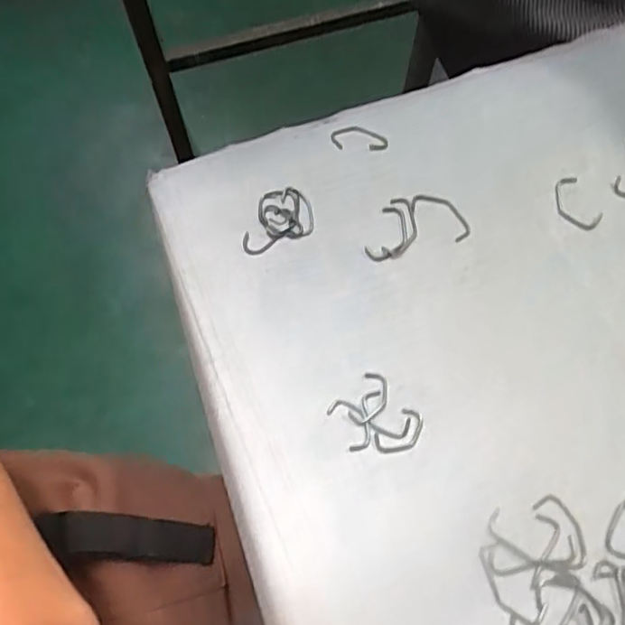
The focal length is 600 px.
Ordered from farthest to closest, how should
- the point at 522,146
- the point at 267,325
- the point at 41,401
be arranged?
the point at 41,401 → the point at 522,146 → the point at 267,325

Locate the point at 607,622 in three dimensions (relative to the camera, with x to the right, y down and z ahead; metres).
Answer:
(0.139, 0.146, 0.281)

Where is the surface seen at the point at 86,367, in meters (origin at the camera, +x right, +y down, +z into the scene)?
(-0.466, 0.113, 1.230)

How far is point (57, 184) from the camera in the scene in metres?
1.385

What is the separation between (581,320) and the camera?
0.350 m

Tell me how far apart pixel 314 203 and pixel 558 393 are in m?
0.187

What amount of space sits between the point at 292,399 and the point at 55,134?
4.201ft

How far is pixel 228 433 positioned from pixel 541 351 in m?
0.184

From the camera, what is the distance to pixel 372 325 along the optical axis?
1.152ft

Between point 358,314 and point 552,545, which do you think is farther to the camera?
point 358,314

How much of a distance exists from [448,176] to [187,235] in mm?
173

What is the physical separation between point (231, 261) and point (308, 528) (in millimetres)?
165

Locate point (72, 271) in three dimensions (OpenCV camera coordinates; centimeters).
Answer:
(-54.9, -9.4, 136.6)

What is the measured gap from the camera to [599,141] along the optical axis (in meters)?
0.402

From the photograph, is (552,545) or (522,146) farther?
(522,146)

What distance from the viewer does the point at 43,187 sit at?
1397 millimetres

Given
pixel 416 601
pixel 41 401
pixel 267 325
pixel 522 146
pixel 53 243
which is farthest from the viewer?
pixel 53 243

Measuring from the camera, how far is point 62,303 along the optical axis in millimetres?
1313

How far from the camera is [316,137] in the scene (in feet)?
1.337

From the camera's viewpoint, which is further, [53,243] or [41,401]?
[53,243]

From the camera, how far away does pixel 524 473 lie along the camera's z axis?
31.3cm

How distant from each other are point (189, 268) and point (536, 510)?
239 millimetres

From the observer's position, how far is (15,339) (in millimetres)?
1281
